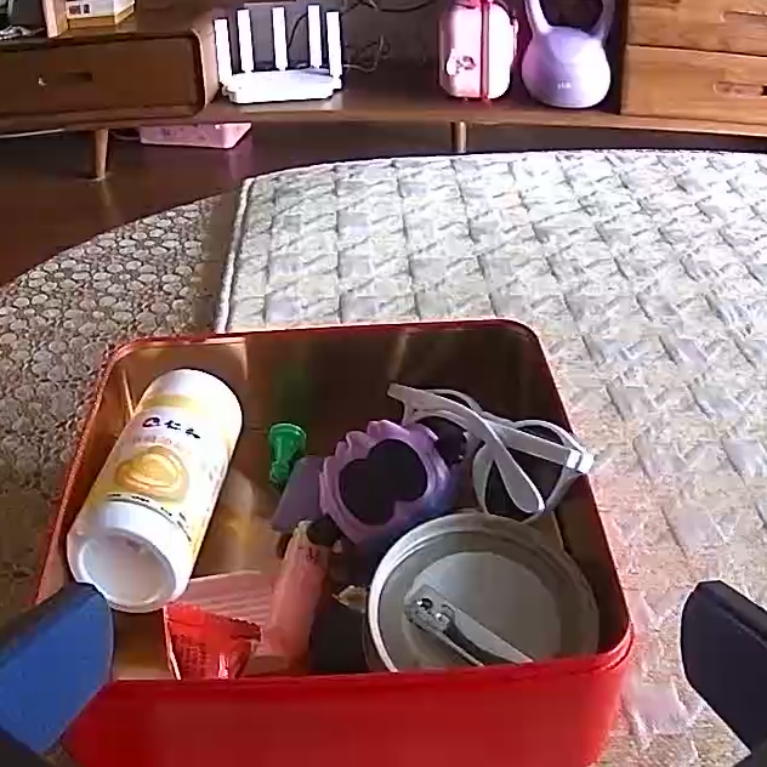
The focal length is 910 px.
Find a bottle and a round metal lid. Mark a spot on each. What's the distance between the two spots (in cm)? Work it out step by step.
Bottle: at (158, 487), depth: about 30.7 cm
Round metal lid: at (486, 592), depth: about 29.3 cm
Offset in the image plane: about 11.7 cm
Depth offset = 30.7 - 29.3 = 1.4 cm
Distance = sqrt(offset in the image plane^2 + depth offset^2) = sqrt(11.7^2 + 1.4^2) = 11.8 cm
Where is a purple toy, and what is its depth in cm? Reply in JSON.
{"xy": [391, 471], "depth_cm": 32.4}
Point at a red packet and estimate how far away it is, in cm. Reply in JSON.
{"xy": [206, 645], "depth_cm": 28.7}
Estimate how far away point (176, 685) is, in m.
0.239
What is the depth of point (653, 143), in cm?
176.6
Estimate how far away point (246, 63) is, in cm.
185.1
